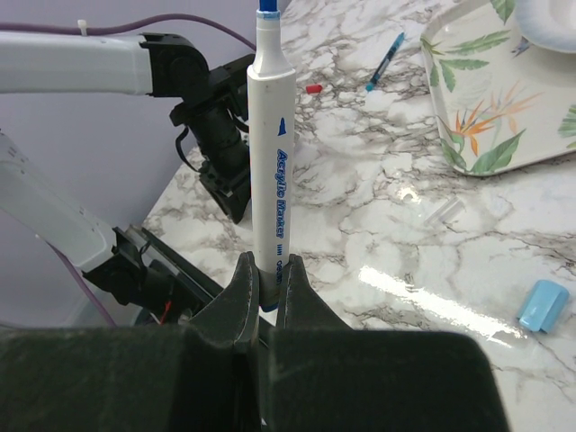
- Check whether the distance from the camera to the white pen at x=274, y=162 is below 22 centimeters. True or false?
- True
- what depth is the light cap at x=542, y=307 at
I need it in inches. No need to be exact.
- Approximately 11 inches
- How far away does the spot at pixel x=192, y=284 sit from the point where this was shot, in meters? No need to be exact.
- Approximately 0.58 meters
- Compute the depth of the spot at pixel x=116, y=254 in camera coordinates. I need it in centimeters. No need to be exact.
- Approximately 50 centimeters
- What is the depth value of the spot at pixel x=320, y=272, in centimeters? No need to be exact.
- Approximately 44 centimeters
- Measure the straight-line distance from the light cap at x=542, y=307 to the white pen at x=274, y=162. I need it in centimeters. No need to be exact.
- Approximately 28 centimeters
